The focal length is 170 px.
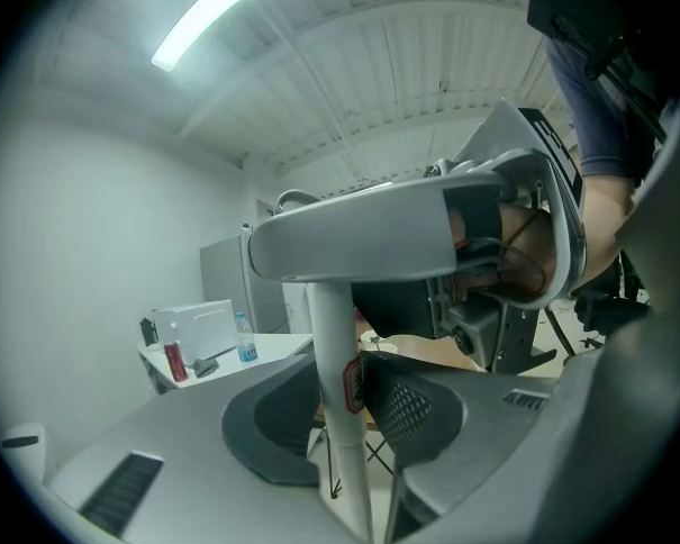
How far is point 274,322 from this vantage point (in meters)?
1.420

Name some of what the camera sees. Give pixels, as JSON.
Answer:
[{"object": "red-edged label", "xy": [351, 384]}, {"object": "white pole", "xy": [336, 341]}]

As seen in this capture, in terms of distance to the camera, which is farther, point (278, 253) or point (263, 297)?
point (263, 297)

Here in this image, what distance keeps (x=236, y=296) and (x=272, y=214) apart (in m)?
1.458

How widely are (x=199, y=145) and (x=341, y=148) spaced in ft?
6.185

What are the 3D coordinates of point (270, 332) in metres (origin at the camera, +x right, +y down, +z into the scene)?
(-0.583, 0.510, 1.328)

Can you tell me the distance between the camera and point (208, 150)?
57.13 inches

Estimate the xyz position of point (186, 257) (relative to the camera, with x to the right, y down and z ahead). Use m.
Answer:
(-1.386, -0.115, 1.209)

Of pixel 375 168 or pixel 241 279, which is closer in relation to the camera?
pixel 241 279

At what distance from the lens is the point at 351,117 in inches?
67.40

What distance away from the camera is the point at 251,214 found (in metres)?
1.866

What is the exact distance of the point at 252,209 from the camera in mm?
1880

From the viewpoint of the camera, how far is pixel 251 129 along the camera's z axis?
1.549 m

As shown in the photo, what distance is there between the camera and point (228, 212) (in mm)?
1725

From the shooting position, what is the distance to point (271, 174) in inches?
91.48

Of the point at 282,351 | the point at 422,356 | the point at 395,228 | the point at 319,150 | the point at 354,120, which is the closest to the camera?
the point at 395,228

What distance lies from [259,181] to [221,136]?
777 mm

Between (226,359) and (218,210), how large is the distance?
1.674m
